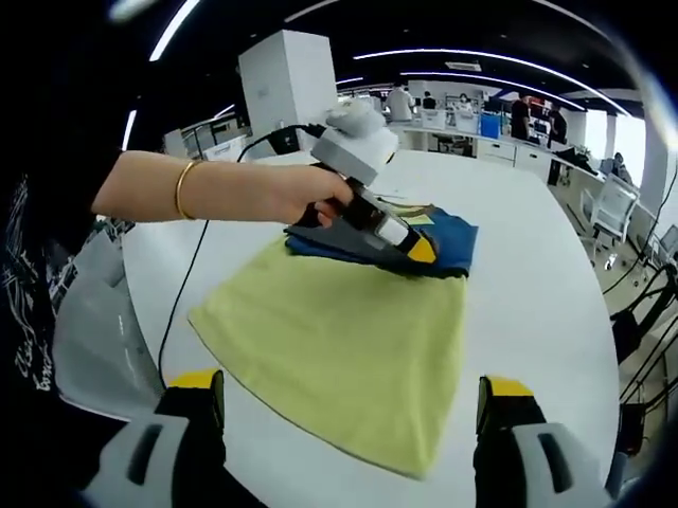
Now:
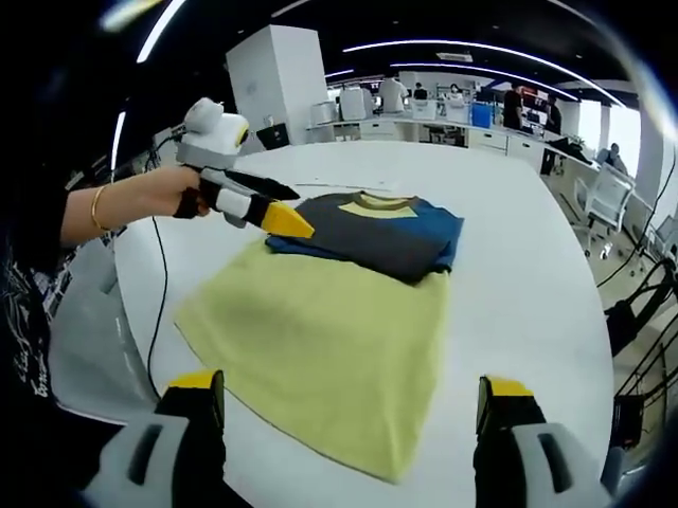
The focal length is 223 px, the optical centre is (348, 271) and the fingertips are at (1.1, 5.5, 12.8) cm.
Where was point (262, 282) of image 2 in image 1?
[282, 282]
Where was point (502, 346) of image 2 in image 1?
[515, 348]
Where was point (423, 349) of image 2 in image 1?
[444, 350]
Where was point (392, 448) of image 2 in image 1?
[419, 445]
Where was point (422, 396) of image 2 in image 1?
[445, 395]
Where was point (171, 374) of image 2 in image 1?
[178, 372]
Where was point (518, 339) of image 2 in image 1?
[530, 342]
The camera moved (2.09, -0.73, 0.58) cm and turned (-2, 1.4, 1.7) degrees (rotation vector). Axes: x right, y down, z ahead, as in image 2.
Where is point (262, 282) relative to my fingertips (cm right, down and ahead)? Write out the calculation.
In image 1: (282, 282)
Lens distortion: too large to triangulate
Depth ≈ 30.3 cm
Right of the camera ≈ -12.4 cm
Down from the camera ≈ 1.5 cm
From the fingertips = (right, down, depth) − fingertips = (-12.4, 1.5, 30.3) − (1.1, 5.5, 12.8) = (-13.5, -4.0, 17.5) cm
Would closing now pinch that exact spot? no
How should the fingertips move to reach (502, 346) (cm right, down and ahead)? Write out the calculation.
In image 1: (515, 348)
Lens distortion: too large to triangulate
Depth ≈ 18.2 cm
Right of the camera ≈ 16.0 cm
Down from the camera ≈ 7.8 cm
From the fingertips = (right, down, depth) − fingertips = (16.0, 7.8, 18.2) − (1.1, 5.5, 12.8) = (14.9, 2.3, 5.4) cm
Would closing now pinch that exact spot? no
